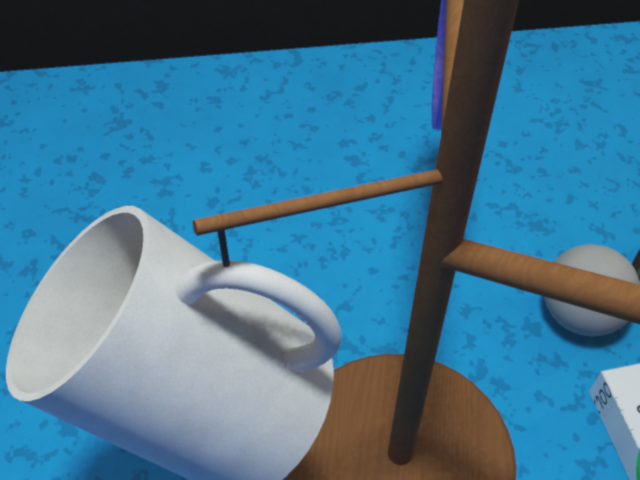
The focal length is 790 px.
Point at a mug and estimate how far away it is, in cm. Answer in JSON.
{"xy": [176, 352], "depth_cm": 27.6}
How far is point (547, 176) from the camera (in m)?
0.642
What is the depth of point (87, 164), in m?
0.650
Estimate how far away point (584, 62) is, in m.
0.729
